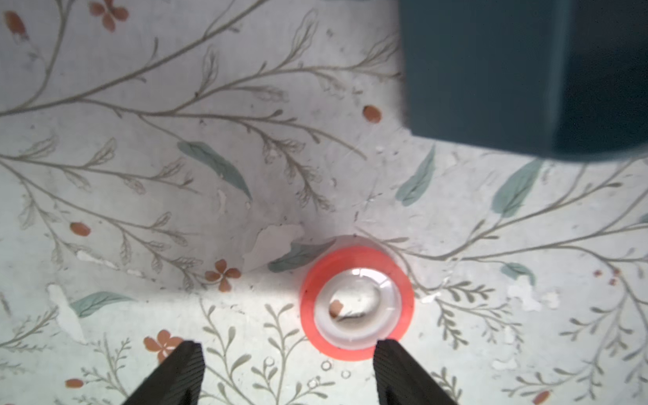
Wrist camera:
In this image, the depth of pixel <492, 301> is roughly 132 mm.
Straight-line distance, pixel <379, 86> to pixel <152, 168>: 92 mm.
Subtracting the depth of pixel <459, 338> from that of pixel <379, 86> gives -33 mm.
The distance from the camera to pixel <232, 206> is 105 mm.
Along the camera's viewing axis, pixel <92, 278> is 103 mm out.
